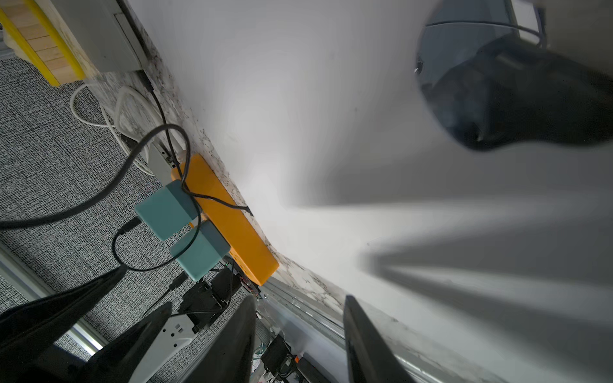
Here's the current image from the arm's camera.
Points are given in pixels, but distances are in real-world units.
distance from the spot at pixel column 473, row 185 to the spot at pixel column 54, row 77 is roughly 73.2 centimeters
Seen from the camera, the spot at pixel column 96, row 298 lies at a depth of 15.5 centimeters.
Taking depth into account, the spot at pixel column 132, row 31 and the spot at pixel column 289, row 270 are 24.3 centimeters apart.
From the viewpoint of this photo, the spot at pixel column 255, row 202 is 15.6 centimeters away.
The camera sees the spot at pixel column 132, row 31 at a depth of 15.3 centimeters.
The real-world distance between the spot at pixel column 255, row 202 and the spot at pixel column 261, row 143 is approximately 6.2 centimeters.
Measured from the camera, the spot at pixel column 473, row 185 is 5.0 centimeters away.
